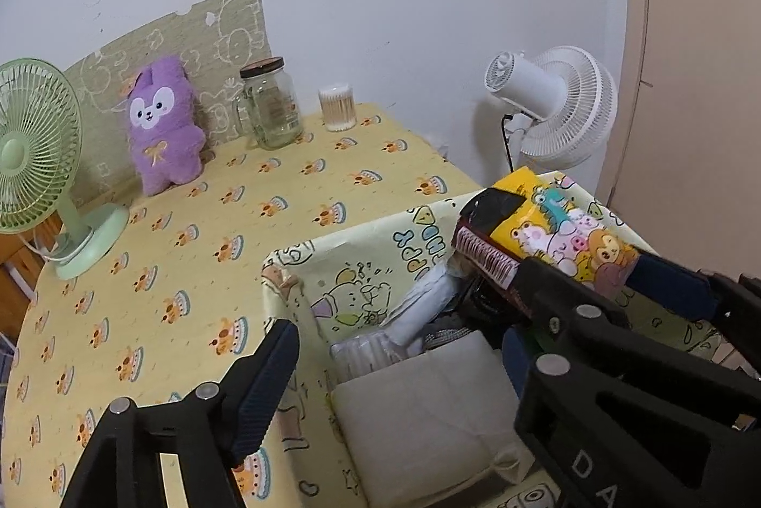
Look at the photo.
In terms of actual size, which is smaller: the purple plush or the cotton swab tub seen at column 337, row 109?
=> the cotton swab tub
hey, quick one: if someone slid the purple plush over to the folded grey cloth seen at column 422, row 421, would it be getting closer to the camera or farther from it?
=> closer
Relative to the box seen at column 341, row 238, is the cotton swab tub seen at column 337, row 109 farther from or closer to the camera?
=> farther
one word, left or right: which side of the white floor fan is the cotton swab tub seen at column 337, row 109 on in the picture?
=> left
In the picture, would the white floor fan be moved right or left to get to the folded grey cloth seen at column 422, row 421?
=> left
